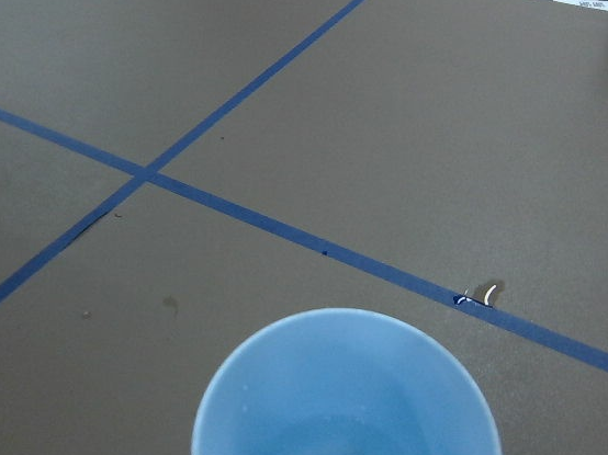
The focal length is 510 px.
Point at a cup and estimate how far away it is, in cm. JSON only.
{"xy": [339, 411], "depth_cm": 18.8}
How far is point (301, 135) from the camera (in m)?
0.357
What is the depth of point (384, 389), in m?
0.174
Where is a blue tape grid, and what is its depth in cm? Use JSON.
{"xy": [571, 348], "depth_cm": 23.9}
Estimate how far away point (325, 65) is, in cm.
42.2
